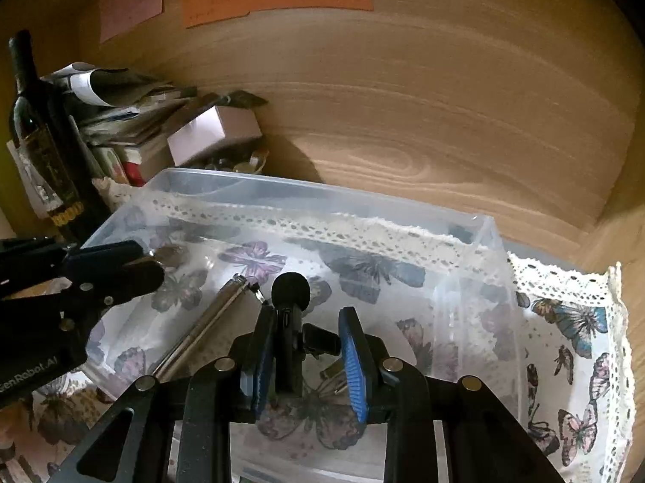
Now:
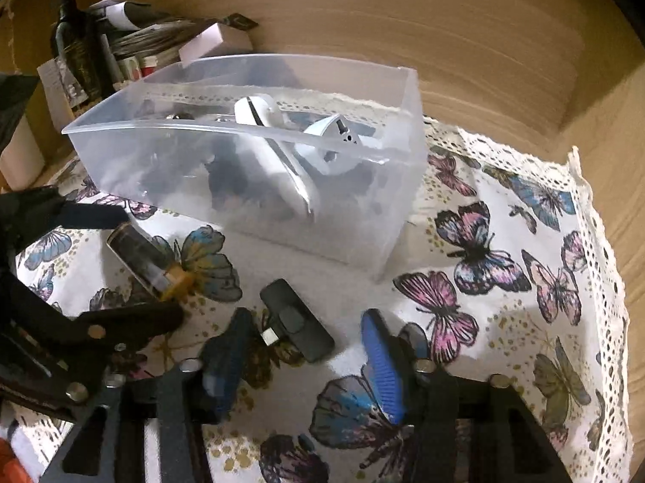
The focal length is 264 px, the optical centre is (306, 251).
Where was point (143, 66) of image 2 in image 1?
[125, 161]
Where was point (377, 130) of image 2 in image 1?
[427, 271]
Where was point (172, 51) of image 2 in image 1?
[159, 141]
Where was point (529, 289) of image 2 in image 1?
[557, 448]
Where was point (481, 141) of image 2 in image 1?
[531, 267]
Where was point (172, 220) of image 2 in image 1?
hidden
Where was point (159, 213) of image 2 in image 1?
hidden
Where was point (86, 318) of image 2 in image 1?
on the gripper
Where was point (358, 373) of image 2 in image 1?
out of view
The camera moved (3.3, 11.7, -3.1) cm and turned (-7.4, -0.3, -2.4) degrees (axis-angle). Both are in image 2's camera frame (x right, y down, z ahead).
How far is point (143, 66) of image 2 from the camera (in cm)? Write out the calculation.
In image 1: (125, 161)
Lens distortion: too large to triangulate
Depth ~ 23.7 cm
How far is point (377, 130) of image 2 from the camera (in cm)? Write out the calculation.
In image 1: (427, 271)
Lens distortion: too large to triangulate
Depth ~ 23.8 cm
